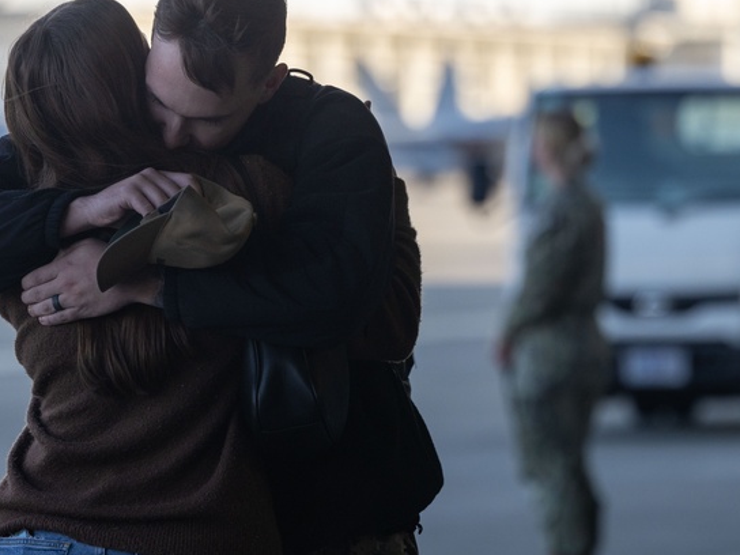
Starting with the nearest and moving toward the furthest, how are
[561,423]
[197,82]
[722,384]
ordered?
[197,82]
[561,423]
[722,384]

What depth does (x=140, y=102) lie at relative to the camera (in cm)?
579

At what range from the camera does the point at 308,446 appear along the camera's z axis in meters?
5.86

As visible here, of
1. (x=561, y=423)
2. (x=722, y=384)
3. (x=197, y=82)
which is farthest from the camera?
(x=722, y=384)

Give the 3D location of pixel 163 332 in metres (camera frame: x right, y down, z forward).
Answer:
(-0.25, 0.07, 5.71)

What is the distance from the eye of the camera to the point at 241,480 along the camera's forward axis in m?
5.78

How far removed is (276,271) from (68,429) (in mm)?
323

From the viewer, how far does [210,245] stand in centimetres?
561

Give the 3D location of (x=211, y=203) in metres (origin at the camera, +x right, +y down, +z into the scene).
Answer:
(-0.19, -0.09, 5.67)

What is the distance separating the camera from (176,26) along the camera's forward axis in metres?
5.67

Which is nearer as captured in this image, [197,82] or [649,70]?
[197,82]

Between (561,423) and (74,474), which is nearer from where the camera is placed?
(74,474)

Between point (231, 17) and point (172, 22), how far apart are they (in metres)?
0.07

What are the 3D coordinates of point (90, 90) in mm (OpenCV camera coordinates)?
(-336, -225, 5697)

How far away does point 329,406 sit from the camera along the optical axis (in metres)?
5.89

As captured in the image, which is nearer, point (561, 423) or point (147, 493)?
point (147, 493)

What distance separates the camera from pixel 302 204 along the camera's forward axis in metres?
5.86

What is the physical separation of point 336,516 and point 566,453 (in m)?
10.7

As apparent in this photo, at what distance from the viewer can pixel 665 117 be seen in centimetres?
3186

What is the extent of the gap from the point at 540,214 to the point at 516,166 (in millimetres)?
15556

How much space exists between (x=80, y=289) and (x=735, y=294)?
24741 millimetres

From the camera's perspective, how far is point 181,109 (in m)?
5.73

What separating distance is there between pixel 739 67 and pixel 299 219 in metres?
38.9
